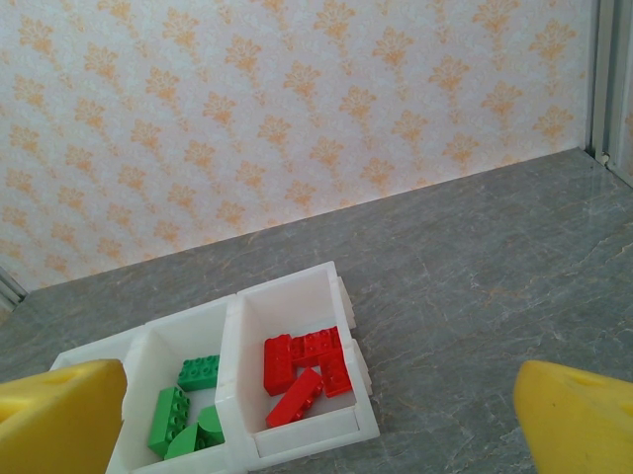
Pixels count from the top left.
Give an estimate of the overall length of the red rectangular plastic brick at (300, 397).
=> around 5.9 centimeters
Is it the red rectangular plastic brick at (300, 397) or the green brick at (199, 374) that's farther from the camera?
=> the green brick
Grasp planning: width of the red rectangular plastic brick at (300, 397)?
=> around 2.5 centimeters
